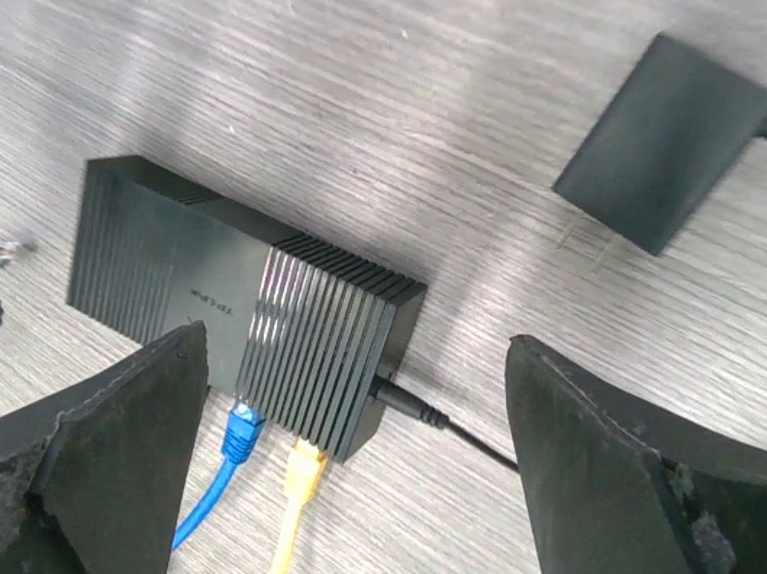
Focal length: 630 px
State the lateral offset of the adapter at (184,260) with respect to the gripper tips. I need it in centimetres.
left: 6.3 cm
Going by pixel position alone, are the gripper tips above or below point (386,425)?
above
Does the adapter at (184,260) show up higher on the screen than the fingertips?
yes
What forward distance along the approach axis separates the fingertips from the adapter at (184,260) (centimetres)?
roughly 7.1 cm
